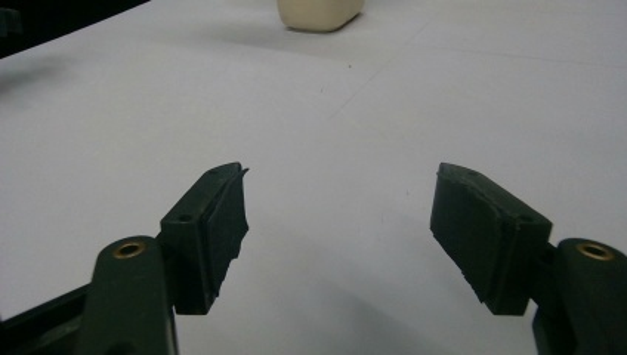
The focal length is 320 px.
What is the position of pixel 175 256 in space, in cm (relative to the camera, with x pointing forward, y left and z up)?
(7.0, 3.0, -1.7)

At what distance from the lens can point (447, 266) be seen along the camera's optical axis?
5.43 inches

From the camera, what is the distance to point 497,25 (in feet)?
0.971

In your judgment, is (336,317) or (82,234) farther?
(82,234)

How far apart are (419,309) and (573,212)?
3.47 inches

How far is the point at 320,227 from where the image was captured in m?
0.162

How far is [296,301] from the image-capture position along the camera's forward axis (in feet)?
0.448

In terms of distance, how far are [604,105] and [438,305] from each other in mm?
173

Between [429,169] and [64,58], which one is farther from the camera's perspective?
[64,58]

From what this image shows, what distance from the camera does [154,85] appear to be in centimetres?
31.3

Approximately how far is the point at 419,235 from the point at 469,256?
0.068m

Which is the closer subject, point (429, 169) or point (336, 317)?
point (336, 317)

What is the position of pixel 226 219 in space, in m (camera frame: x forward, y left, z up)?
(0.084, 0.023, -0.011)

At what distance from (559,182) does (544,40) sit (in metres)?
0.169

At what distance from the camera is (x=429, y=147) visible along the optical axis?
0.192m

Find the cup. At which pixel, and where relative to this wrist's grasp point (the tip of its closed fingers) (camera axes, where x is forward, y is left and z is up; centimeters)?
(320, 15), offset (21.3, 0.2, 17.1)

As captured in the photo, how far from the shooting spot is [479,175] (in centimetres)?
9.1

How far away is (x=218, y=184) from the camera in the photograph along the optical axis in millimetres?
86
